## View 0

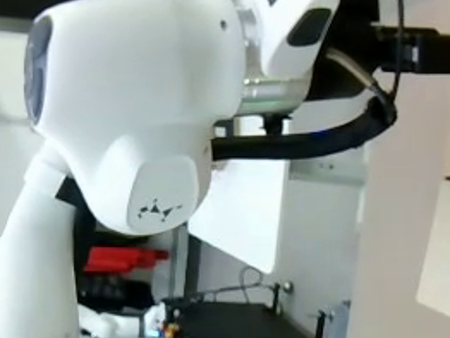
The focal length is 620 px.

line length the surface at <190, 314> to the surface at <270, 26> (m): 2.92
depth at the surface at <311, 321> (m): 3.07
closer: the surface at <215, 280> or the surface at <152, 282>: surface at <215, 280>
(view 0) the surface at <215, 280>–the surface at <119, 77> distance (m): 4.06
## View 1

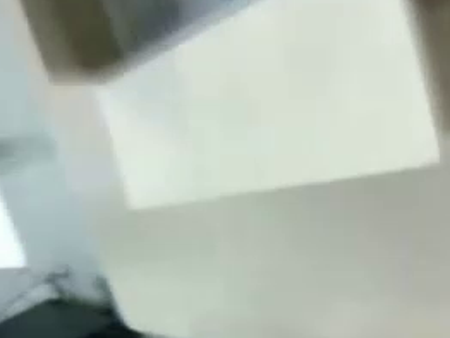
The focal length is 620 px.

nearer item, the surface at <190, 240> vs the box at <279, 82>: box at <279, 82>
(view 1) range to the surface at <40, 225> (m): 3.34
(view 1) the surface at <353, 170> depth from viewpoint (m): 0.38
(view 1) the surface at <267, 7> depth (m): 0.40
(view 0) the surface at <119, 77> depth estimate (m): 0.36
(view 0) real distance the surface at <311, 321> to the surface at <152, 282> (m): 2.24
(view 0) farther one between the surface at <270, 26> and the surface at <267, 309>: surface at <267, 309>
